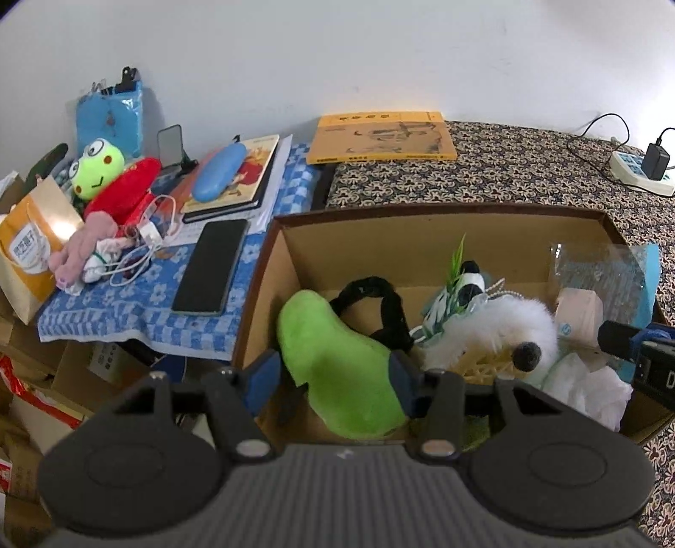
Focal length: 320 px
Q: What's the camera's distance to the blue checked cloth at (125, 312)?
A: Depth: 0.373 m.
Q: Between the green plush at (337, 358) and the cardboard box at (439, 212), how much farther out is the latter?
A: Approximately 0.040 m.
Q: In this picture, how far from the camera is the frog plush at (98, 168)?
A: 0.476 m or so.
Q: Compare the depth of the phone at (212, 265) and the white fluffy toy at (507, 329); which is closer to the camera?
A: The white fluffy toy is closer to the camera.
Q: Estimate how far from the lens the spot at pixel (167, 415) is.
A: Roughly 0.066 m.
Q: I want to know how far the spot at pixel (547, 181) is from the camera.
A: It's about 0.425 m away.
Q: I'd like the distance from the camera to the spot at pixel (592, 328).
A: I'd estimate 0.192 m.
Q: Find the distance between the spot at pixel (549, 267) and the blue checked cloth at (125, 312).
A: Best guess: 0.542 m.
